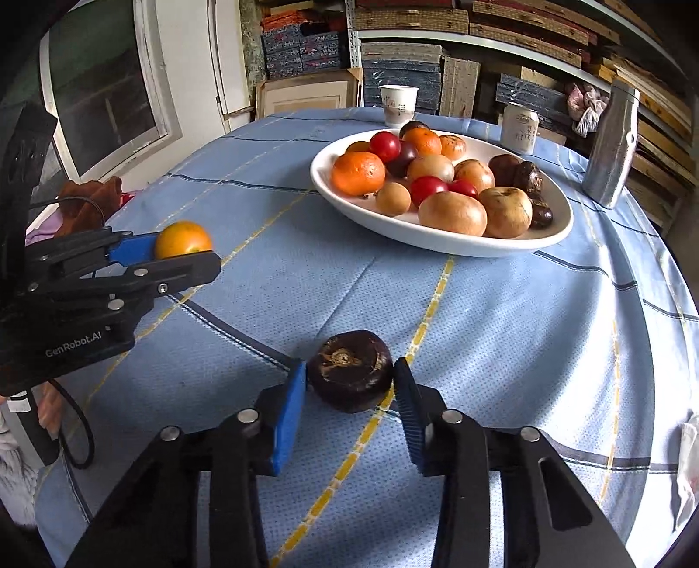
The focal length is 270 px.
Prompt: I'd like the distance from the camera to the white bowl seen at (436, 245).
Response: Approximately 0.157 m.

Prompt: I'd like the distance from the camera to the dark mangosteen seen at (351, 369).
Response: Approximately 0.113 m.

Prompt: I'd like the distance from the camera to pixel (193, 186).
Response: Approximately 0.316 m.

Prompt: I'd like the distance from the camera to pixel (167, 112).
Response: Approximately 0.854 m.

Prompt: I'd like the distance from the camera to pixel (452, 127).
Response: Approximately 0.424 m.

